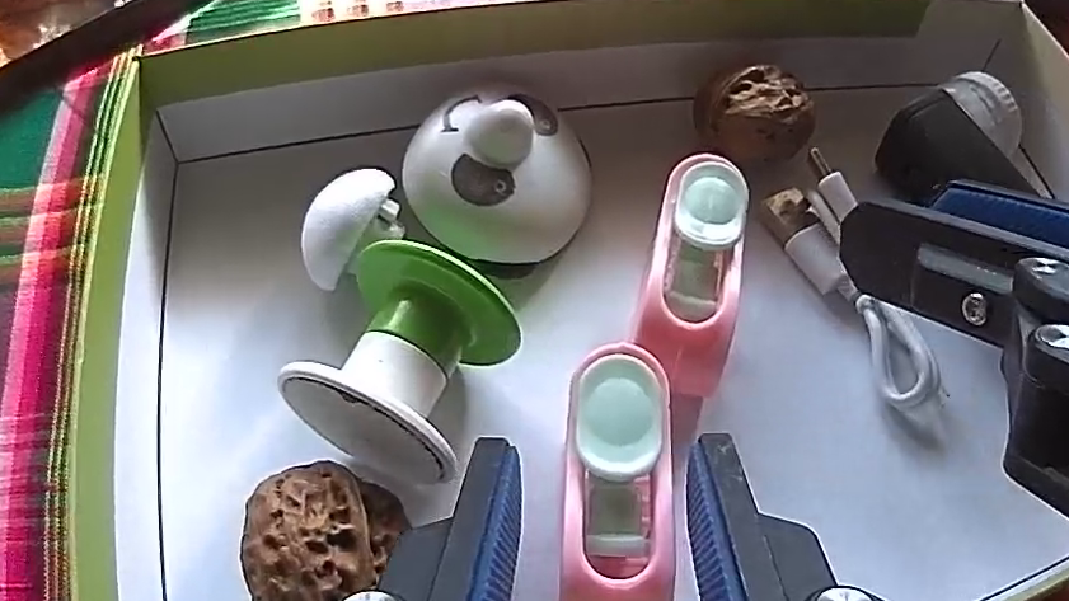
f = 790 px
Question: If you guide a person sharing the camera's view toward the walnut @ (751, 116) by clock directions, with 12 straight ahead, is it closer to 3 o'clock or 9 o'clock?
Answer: 3 o'clock

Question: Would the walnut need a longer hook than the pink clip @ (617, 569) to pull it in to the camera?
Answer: yes

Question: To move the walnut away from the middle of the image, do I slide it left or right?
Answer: right

